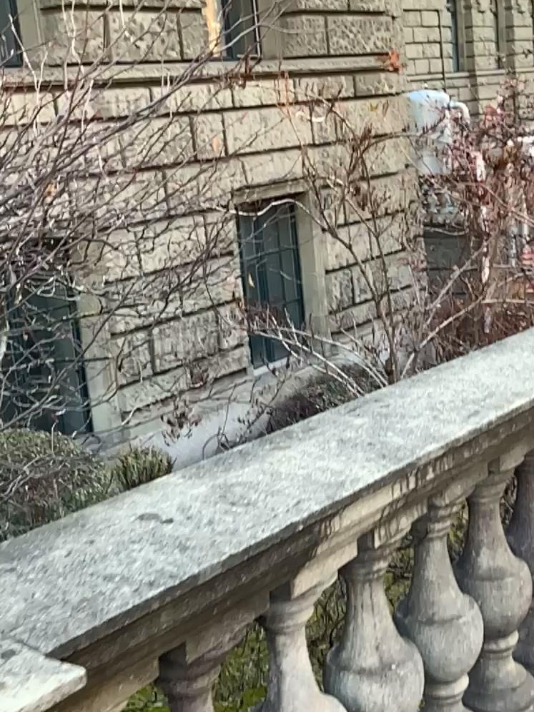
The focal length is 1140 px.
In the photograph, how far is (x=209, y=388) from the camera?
8.81 ft

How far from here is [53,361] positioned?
2246 millimetres

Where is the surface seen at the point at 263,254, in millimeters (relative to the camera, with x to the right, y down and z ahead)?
(-15, -409, 4563)

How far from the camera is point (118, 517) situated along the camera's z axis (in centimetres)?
176

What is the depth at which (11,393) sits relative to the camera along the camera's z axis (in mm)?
2257

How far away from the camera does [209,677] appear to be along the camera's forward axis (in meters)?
1.88

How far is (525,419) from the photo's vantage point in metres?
2.45

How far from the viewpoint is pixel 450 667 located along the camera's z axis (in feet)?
8.08

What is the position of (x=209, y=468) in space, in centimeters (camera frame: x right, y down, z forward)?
(-10, 19, 197)

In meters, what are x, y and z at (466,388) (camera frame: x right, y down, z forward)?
(0.42, 0.07, 2.38)

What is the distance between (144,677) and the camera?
5.36 feet

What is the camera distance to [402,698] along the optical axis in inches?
93.0
